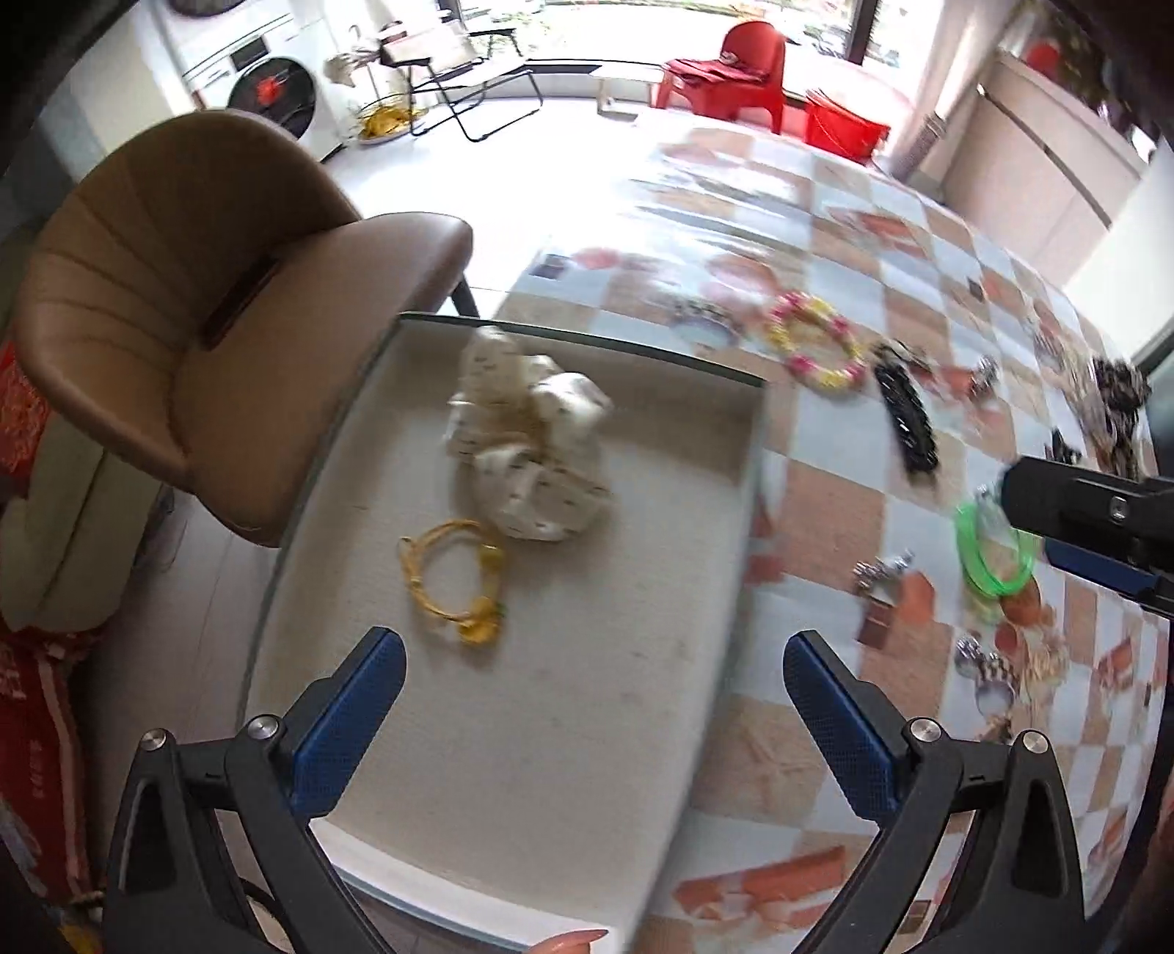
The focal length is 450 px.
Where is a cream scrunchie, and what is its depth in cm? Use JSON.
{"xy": [523, 419], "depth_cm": 21.5}
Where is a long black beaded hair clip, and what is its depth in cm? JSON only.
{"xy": [910, 422], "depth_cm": 23.3}
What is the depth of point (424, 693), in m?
0.194
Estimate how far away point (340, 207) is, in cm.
50.9
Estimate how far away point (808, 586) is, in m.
0.211
